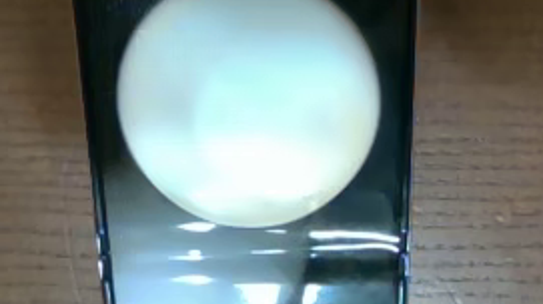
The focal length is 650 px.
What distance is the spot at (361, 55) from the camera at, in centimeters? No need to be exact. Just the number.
13
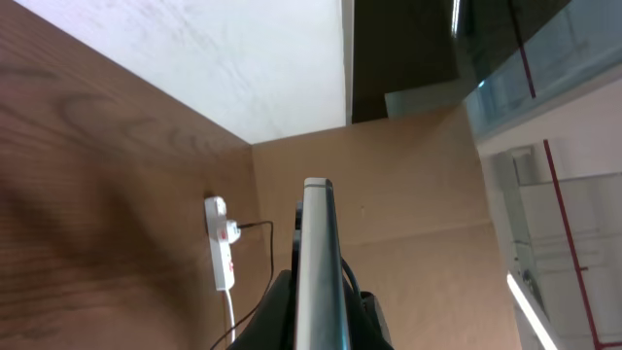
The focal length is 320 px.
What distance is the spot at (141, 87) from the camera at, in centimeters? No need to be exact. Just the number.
54
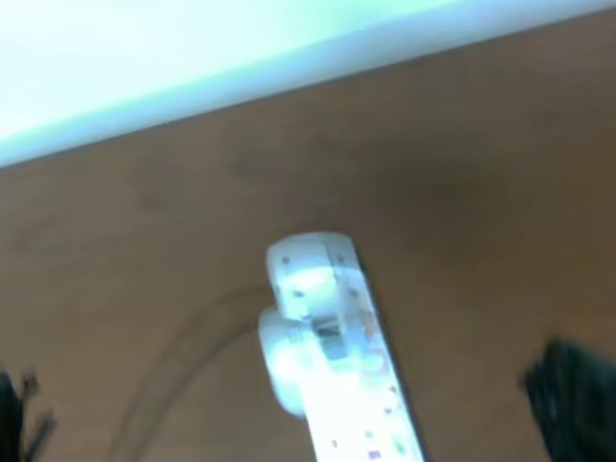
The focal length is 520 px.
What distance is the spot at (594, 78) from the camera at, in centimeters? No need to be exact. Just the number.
48
